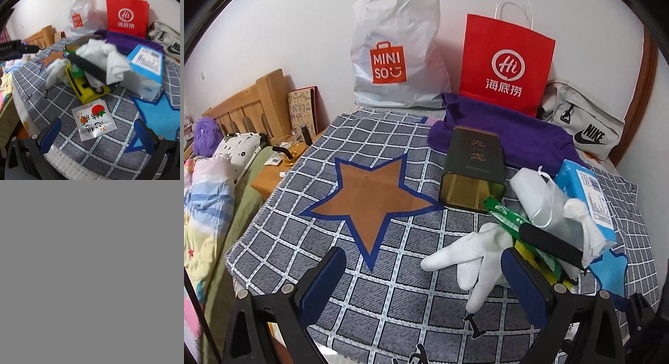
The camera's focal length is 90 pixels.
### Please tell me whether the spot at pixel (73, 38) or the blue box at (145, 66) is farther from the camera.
The spot at pixel (73, 38) lies farther out.

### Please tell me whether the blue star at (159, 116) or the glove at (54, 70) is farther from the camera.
The glove lies farther out.

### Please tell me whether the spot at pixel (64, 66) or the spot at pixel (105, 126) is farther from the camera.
The spot at pixel (64, 66) lies farther out.

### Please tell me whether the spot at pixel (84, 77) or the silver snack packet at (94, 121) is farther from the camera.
The spot at pixel (84, 77) lies farther out.

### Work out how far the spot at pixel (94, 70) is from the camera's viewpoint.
15.4 centimetres or so.

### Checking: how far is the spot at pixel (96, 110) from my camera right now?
14.5 centimetres or so.

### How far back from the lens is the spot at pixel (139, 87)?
14.9 centimetres, roughly.

